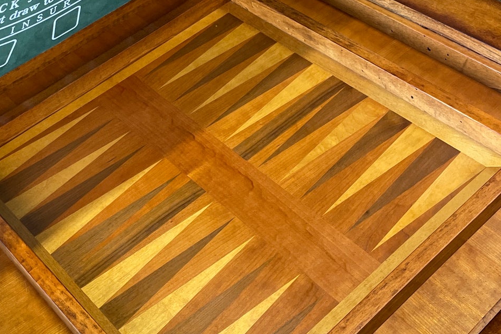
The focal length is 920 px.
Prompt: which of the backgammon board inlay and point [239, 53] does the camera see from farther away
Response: point [239, 53]

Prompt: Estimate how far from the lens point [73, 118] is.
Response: around 96.6 centimeters

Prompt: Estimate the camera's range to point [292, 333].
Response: around 77.4 centimeters

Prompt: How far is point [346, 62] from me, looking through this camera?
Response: around 96.5 centimeters

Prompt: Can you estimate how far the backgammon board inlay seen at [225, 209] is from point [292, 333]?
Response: around 13.9 centimeters

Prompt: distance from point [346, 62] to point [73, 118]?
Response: around 29.3 centimeters

